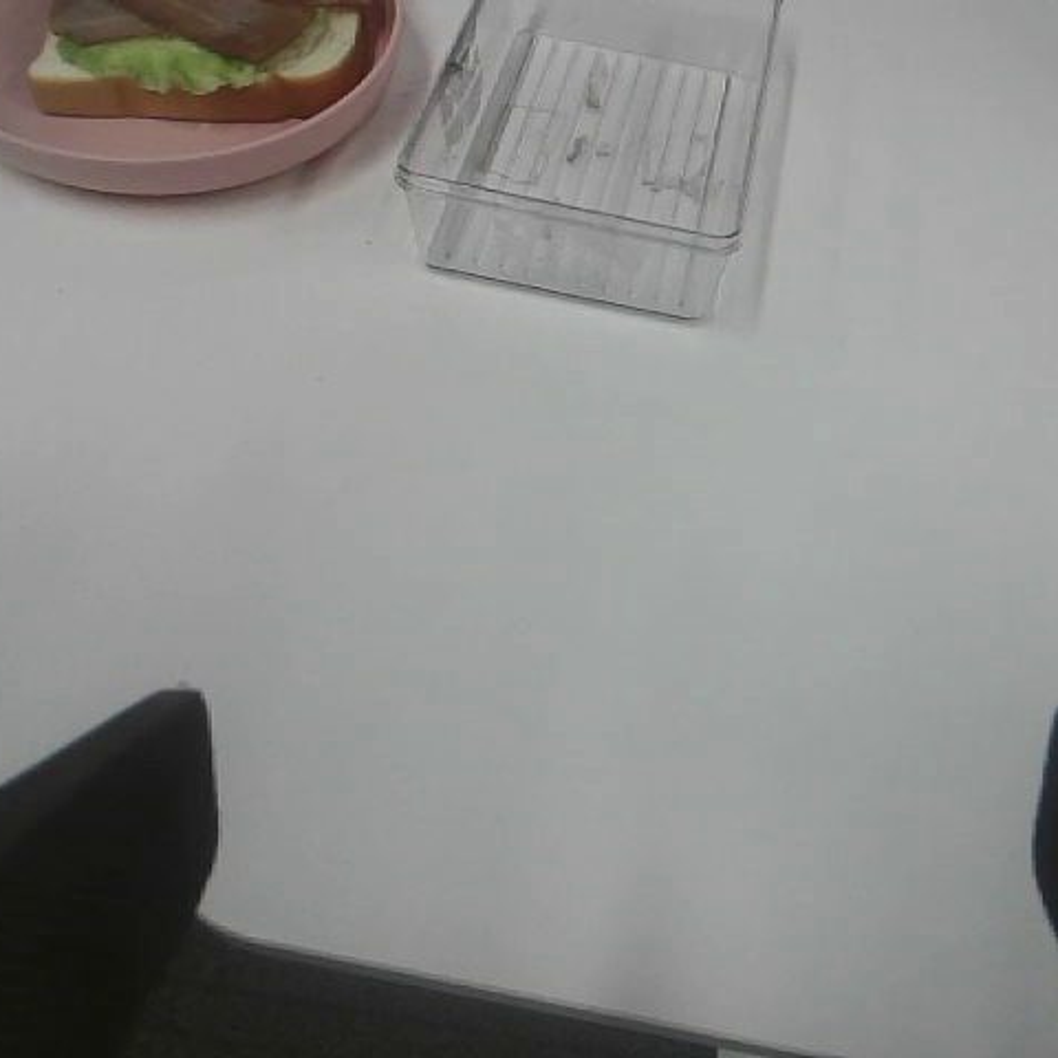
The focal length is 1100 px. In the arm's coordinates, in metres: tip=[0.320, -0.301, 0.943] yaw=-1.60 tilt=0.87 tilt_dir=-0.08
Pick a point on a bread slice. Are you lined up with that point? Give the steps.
Bread slice: at (316, 78)
Spot straight below the gripper: (572, 972)
Gap right in the picture ≈ -0.117 m
Gap up in the picture ≈ 0.350 m
Picture right, in the arm's axes = (cos(yaw), sin(yaw)) = (cos(-1.60), sin(-1.60)) = (-0.029, -1.000)
Picture up, in the arm's axes = (-sin(yaw), cos(yaw)) = (1.000, -0.029)
Move = gap right × picture right + gap up × picture up = -0.117 × (-0.029, -1.000) + 0.350 × (1.000, -0.029) = (0.353, 0.107) m
Target = tip + move = (0.320, -0.301) + (0.353, 0.107) = (0.673, -0.194) m
Distance to move = √(0.353² + 0.107²) = 0.369 m
Lined up (within 0.02 m)? 0.369 ≥ 0.02, so no
